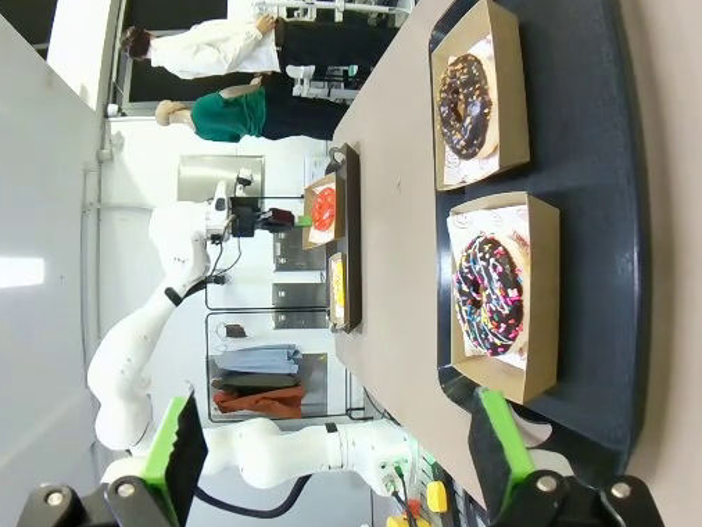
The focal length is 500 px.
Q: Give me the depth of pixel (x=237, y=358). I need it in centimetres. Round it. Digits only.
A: 409
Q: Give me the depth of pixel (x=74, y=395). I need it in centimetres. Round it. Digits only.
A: 329
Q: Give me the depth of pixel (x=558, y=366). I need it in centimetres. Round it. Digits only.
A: 33
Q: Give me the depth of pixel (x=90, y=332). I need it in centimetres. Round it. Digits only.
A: 372
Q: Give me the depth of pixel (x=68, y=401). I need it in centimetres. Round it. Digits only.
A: 320
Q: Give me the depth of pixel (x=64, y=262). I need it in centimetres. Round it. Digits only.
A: 329
